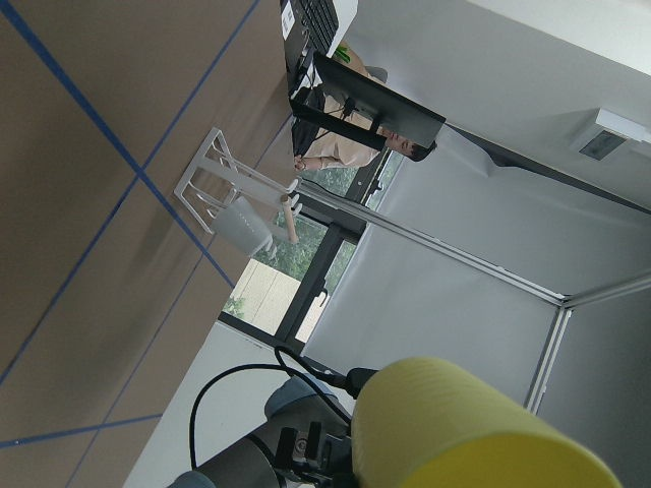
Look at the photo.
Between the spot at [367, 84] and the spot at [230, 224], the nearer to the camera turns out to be the spot at [230, 224].
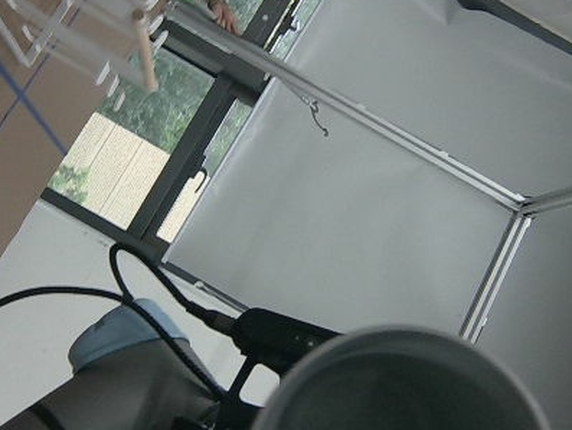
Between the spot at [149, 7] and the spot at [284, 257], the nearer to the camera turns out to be the spot at [149, 7].
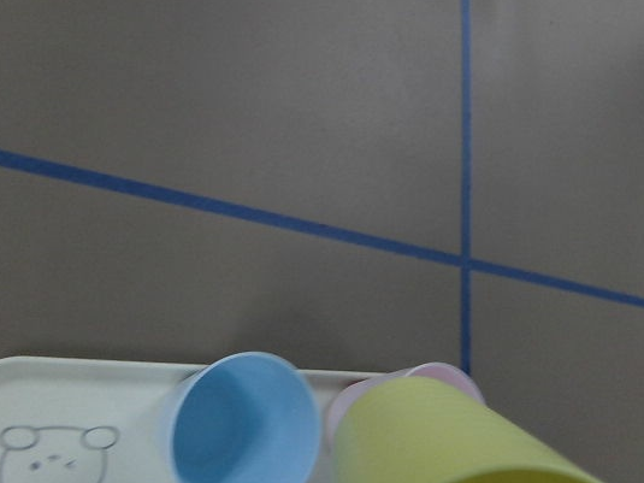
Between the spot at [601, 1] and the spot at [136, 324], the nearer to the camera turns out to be the spot at [136, 324].
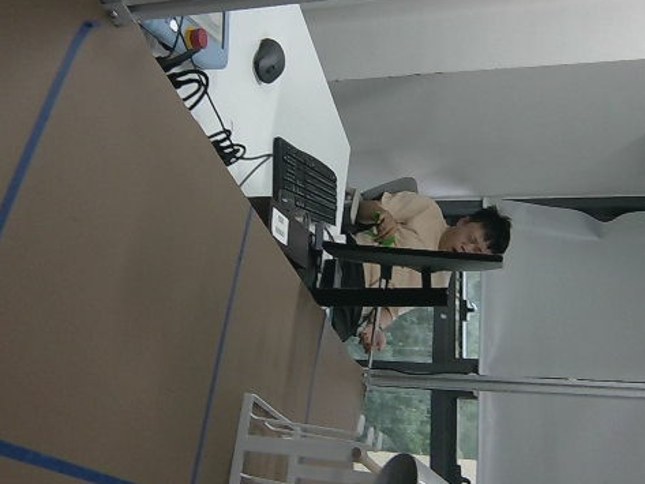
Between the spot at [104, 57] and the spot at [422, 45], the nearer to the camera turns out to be the spot at [104, 57].
